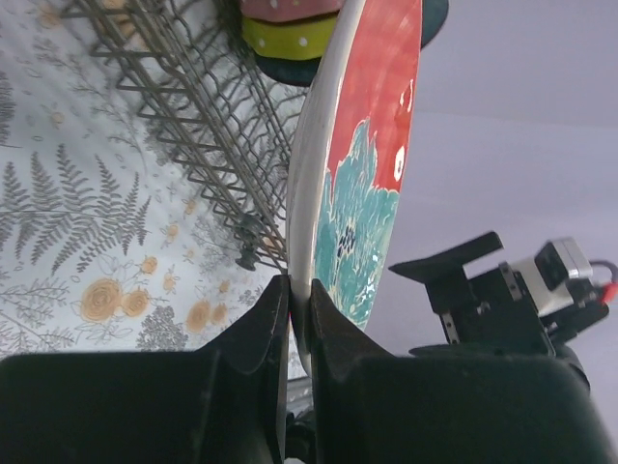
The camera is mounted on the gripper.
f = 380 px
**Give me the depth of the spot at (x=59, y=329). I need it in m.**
0.310 metres

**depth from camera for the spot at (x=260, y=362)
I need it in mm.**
68 millimetres

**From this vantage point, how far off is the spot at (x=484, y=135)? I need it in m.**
0.934 metres

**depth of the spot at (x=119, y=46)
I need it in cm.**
30.0 centimetres

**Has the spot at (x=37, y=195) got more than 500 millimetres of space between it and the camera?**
nope

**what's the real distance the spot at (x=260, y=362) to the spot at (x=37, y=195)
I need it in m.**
0.281 metres

